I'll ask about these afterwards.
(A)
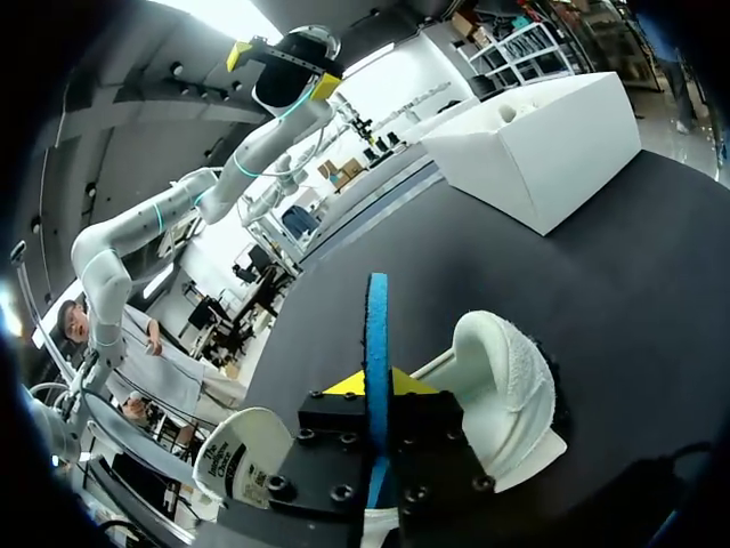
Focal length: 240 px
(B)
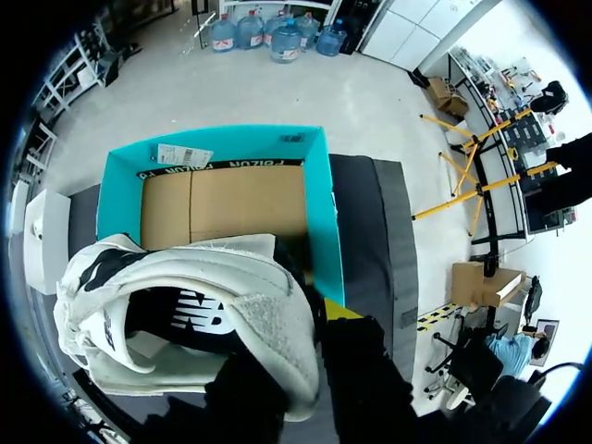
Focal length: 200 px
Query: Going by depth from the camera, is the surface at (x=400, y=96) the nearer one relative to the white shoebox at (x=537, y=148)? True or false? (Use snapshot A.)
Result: false
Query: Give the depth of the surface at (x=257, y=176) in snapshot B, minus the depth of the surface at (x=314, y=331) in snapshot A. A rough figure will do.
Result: -8cm
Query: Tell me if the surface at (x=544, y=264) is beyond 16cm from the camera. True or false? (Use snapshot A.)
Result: true
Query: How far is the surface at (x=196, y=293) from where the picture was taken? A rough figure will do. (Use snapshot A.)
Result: about 460cm
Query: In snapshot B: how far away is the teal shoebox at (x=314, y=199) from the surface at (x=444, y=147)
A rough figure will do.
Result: about 222cm
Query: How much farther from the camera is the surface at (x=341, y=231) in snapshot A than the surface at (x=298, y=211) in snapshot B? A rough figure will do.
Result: 69cm
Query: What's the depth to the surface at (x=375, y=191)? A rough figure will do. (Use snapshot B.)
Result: about 47cm
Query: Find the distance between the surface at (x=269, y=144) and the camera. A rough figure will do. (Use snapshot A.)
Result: about 42cm
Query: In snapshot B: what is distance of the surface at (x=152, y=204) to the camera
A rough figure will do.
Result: about 33cm
